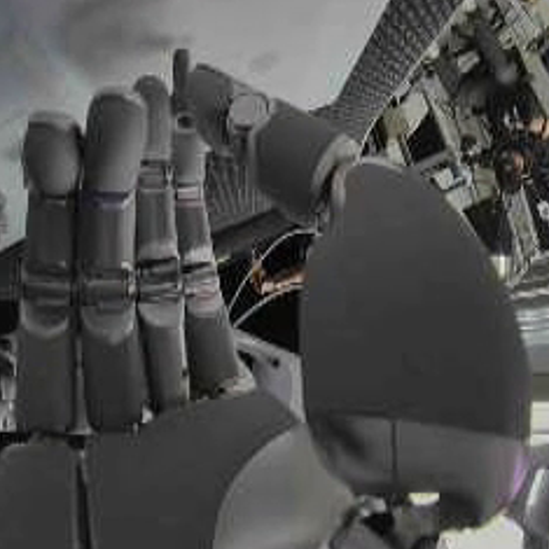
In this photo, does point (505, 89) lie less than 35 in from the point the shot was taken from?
no

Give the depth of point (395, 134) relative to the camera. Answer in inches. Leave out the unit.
52

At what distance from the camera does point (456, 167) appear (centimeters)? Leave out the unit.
114

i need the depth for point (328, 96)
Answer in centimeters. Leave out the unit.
24

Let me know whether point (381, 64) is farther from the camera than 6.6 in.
yes

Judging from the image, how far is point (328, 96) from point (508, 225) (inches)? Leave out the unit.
118

